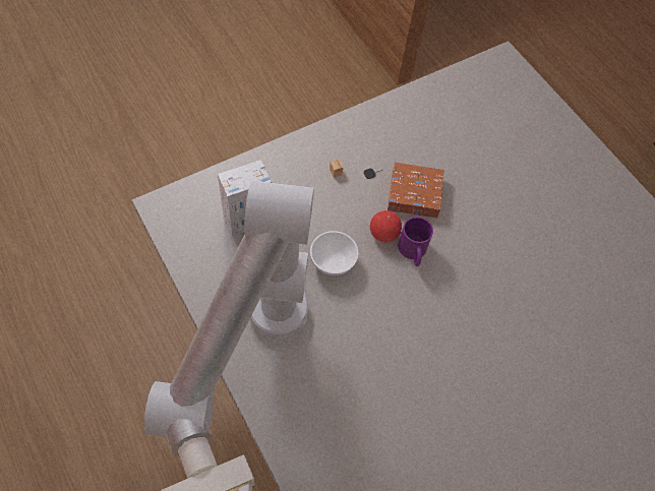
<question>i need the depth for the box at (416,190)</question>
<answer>The camera is 1.66 m from the box at (416,190).</answer>
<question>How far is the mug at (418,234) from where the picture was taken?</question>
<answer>Around 1.63 m.</answer>
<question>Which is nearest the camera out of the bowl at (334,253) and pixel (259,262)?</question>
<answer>Pixel (259,262) is closest.</answer>
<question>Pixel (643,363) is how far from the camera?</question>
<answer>It's roughly 1.52 m from the lens.</answer>
